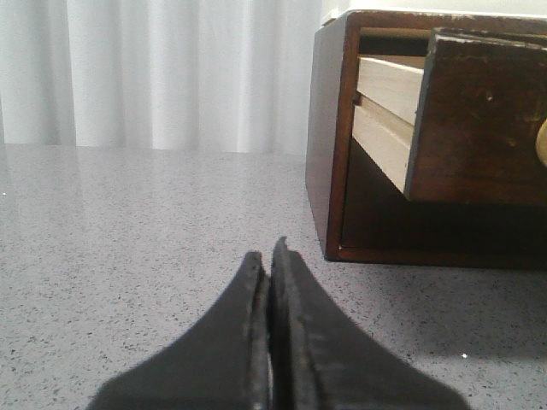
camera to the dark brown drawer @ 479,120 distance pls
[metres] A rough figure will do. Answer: ~0.19 m
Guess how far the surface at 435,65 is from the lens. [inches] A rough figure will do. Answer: ~7 in
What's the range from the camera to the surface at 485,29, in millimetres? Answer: ~315 mm
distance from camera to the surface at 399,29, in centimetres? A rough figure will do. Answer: ~32 cm
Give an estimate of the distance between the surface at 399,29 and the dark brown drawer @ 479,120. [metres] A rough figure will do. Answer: ~0.15 m
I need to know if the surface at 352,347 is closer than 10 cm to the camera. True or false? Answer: true
